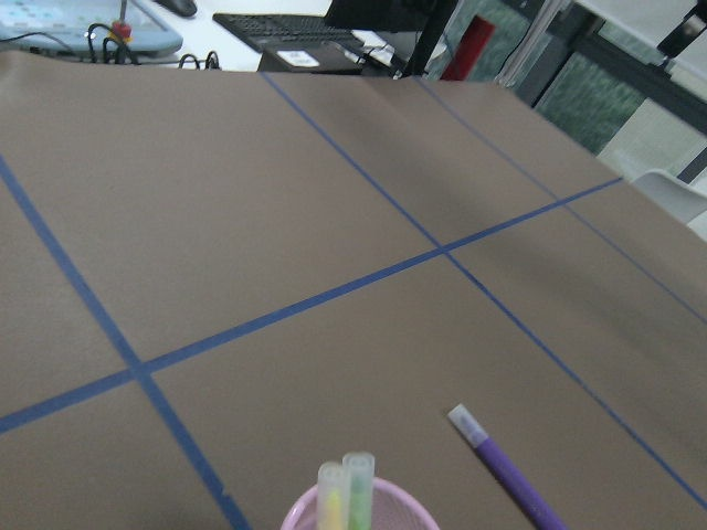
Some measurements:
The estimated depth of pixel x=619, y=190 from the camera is 110.1 centimetres.
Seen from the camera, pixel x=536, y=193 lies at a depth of 89.4 centimetres.
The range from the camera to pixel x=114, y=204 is 44.9 centimetres.
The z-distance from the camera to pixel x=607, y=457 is 49.5 centimetres.
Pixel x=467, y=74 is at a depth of 134.4 centimetres.
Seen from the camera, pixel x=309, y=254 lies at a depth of 51.8 centimetres.
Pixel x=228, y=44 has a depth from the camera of 104.4 centimetres.
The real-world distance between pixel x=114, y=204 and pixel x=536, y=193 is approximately 69.5 centimetres.
